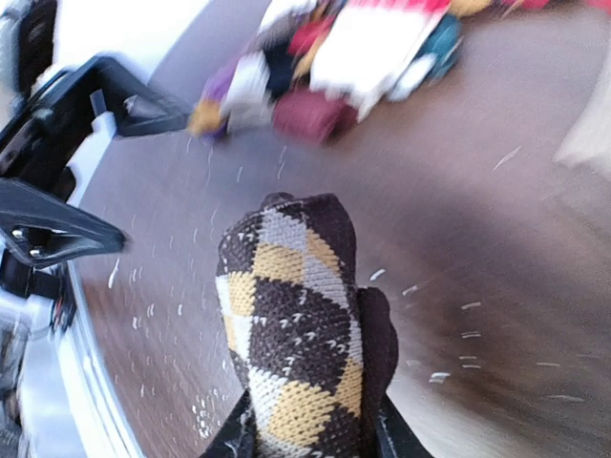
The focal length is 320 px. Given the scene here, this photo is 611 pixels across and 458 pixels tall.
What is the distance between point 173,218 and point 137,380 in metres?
0.174

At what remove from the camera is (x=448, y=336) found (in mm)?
145

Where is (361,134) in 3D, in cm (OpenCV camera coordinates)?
(3.6, -6.5, 21.9)

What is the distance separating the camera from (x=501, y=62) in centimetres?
17.3

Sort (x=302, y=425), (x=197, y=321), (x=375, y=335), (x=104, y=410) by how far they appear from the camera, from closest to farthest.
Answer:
(x=302, y=425) < (x=375, y=335) < (x=197, y=321) < (x=104, y=410)

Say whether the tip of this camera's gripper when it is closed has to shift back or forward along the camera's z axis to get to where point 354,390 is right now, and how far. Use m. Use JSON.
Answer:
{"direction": "back", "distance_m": 0.022}

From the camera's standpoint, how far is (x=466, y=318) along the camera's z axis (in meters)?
0.144

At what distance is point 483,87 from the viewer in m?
0.177

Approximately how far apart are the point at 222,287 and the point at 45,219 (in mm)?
104

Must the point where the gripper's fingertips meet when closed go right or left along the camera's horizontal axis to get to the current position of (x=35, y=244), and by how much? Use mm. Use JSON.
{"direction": "left", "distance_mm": 154}

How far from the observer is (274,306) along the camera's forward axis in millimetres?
81

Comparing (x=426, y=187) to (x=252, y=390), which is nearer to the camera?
(x=252, y=390)

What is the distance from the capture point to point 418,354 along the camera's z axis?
0.151 meters

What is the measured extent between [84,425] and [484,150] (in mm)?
539

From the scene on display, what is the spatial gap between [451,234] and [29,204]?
0.215 metres

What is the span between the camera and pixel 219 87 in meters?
0.334

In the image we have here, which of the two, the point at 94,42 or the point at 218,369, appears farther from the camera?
the point at 94,42

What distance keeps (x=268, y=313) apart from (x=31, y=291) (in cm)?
57.8

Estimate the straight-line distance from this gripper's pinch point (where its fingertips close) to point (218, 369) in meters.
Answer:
0.153

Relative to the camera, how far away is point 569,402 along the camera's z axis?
0.328 ft

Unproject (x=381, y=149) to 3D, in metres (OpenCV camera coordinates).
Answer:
(0.047, -0.051, 0.205)

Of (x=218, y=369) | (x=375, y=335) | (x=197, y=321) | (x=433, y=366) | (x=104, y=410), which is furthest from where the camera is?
(x=104, y=410)

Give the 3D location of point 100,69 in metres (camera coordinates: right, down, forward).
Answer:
(-0.140, -0.105, 0.168)

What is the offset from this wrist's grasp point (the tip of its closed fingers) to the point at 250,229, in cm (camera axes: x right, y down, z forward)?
(-1.9, -5.4, 0.3)

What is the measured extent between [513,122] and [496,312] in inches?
4.32

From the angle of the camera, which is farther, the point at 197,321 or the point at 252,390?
the point at 197,321

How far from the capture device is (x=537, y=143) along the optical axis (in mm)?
147
